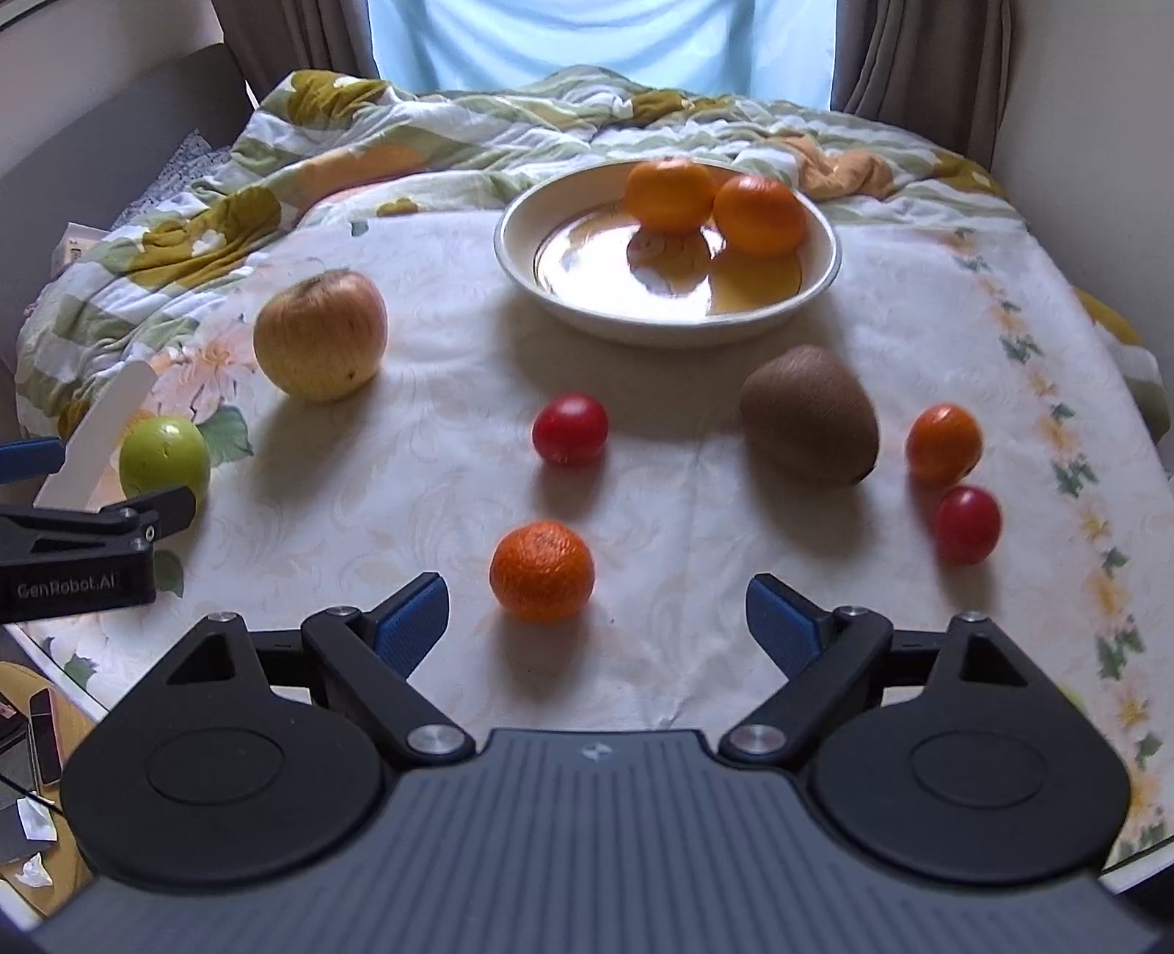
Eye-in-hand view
If the small mandarin at pixel (541, 571) is handed over to where the kiwi sits, which way does it travel in the image, right or left?
(1) right
(2) left
1
Reading this image like a line of Arabic text, which would you reach first, the yellow-red apple or the kiwi?
(1) the kiwi
(2) the yellow-red apple
1
To correct an aim that landed on the small mandarin at pixel (541, 571) when the yellow-red apple was the target, which way in the image should it move, right or left?
(1) right
(2) left
2
If this photo were rotated 180 degrees, which would then sit nearer the bottom edge, the yellow-red apple or the small mandarin at pixel (541, 571)?
(1) the small mandarin
(2) the yellow-red apple
2
Compared with the small mandarin at pixel (541, 571), does the yellow-red apple have more room between it and the photo's top edge?
(1) no
(2) yes
1
